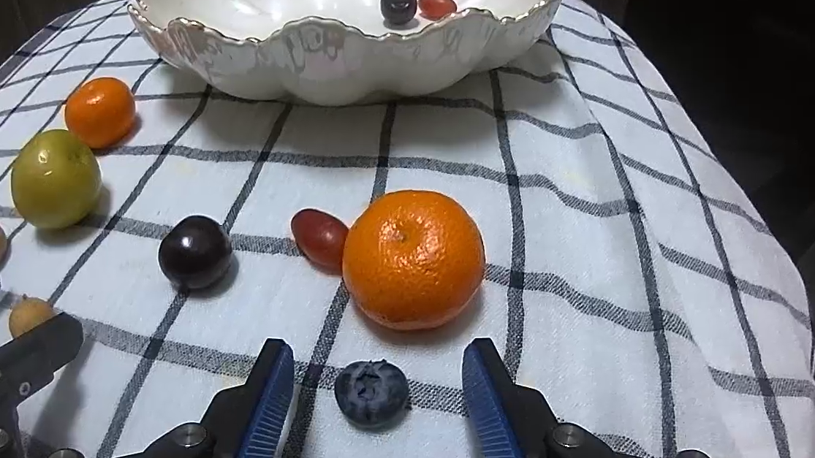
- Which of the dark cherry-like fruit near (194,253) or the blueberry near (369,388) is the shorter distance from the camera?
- The blueberry
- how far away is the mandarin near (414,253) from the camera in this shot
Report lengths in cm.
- 13.3cm
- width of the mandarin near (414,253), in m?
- 0.045m
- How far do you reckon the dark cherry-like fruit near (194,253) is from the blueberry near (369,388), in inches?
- 3.1in
